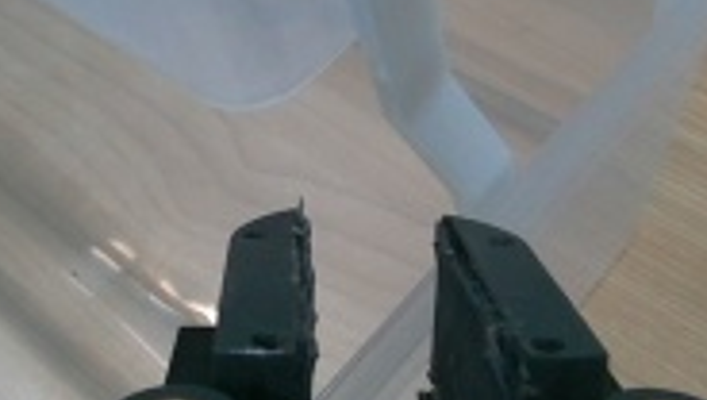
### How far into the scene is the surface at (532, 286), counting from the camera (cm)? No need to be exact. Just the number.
9

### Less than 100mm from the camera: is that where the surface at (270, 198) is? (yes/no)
no

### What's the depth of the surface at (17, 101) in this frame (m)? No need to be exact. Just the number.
0.29

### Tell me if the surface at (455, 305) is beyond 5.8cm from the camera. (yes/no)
yes

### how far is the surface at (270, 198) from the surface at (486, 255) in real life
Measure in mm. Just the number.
165

